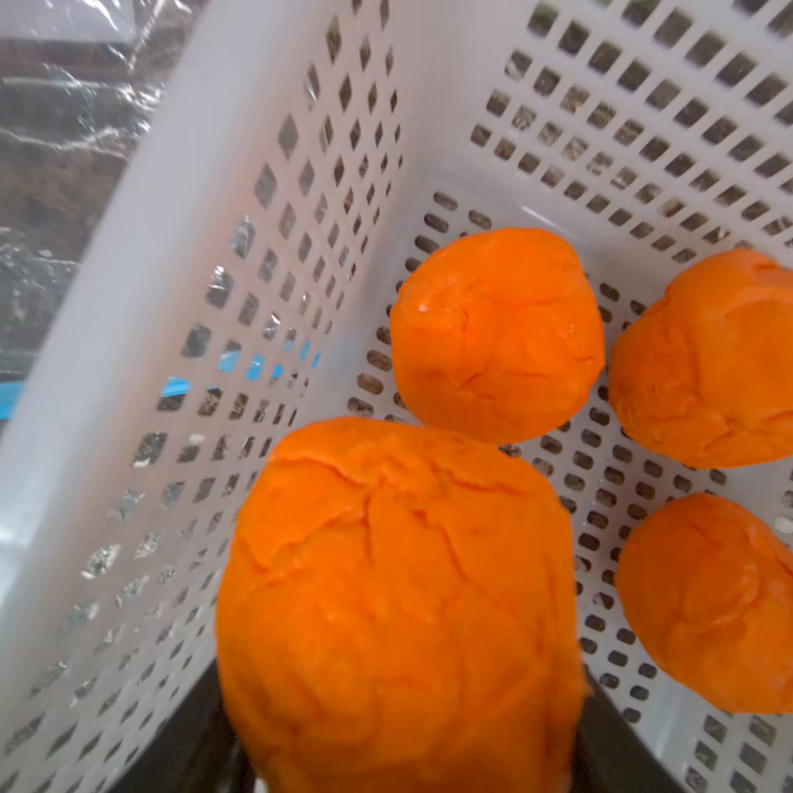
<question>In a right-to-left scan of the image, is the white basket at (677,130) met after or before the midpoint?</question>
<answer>Before.</answer>
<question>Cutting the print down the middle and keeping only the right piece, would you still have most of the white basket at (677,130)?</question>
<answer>Yes.</answer>
